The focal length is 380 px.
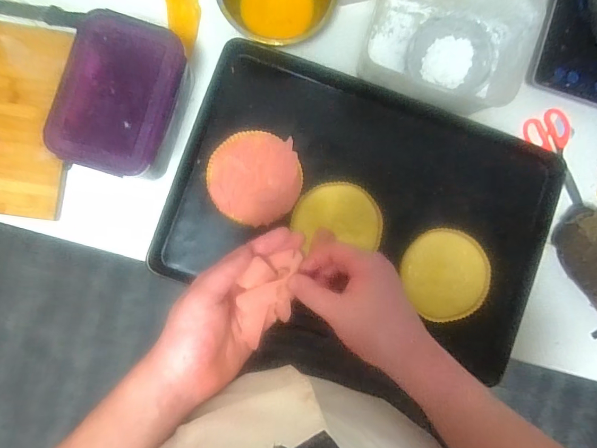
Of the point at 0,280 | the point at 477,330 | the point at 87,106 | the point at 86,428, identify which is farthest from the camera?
the point at 0,280

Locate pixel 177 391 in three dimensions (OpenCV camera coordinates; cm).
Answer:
(-10.0, 13.8, 31.3)

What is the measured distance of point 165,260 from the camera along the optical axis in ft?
1.999

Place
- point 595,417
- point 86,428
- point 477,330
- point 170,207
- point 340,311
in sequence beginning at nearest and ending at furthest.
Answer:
point 86,428 → point 340,311 → point 170,207 → point 477,330 → point 595,417

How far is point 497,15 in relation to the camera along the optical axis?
0.582 m

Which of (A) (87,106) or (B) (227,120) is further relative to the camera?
(B) (227,120)

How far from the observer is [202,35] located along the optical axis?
63.1 cm

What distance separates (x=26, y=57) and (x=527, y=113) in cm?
92.9

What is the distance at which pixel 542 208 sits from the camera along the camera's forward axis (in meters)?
0.637

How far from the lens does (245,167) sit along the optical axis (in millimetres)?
605

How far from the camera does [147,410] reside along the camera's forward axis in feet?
0.979

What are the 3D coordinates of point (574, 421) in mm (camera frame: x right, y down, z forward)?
(1220, 873, 1673)

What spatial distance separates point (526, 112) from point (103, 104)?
2.599 feet

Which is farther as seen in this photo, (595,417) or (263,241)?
(595,417)

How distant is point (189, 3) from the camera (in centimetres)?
62.3

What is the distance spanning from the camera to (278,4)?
2.095ft

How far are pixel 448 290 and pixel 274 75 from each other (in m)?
0.465

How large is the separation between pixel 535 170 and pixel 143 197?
2.218 feet

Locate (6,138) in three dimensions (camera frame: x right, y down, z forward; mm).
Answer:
(-463, -135, 601)

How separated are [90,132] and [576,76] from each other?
0.741m

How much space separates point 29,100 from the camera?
61.0 cm

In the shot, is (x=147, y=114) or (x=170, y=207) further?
(x=170, y=207)

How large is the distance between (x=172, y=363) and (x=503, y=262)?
576mm
